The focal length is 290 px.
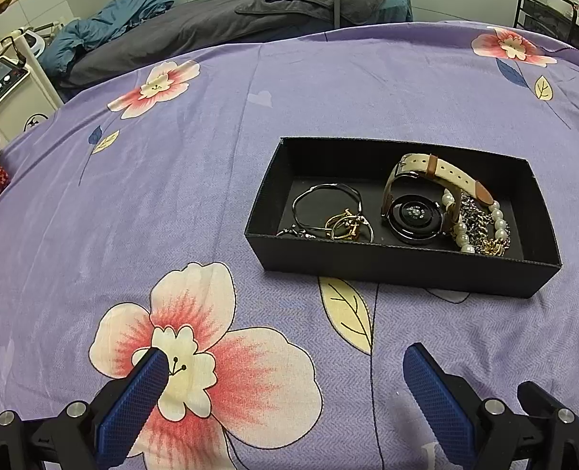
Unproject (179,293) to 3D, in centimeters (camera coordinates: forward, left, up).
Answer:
(19.7, 8.0, -4.1)

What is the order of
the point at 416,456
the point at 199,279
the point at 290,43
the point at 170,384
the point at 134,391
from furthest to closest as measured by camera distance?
the point at 290,43 → the point at 199,279 → the point at 170,384 → the point at 416,456 → the point at 134,391

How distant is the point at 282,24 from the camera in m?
0.613

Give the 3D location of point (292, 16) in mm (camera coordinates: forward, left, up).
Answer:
(588, -10, 554)

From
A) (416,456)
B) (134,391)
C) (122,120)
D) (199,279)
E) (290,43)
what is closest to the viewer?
(134,391)

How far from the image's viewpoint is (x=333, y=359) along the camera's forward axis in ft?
0.516

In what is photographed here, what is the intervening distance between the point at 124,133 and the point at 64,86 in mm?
1234

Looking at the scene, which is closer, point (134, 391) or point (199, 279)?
point (134, 391)

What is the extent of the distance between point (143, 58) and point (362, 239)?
41.18 inches

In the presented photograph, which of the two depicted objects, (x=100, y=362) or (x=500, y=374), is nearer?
(x=500, y=374)

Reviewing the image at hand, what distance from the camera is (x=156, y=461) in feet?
0.411

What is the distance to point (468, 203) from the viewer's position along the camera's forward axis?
192mm

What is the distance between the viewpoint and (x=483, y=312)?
15.1 centimetres

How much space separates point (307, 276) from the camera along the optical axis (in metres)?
0.194

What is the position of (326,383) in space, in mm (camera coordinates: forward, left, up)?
(149, -21, -83)

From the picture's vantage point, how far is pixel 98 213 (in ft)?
0.864

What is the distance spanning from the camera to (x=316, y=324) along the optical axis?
172mm

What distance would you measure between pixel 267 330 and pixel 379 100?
268 mm

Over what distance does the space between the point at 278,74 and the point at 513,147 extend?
304 mm

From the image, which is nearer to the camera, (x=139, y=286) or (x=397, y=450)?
(x=397, y=450)

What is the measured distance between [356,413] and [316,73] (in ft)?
1.245

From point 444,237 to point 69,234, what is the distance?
0.355 meters

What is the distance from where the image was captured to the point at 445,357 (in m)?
0.143
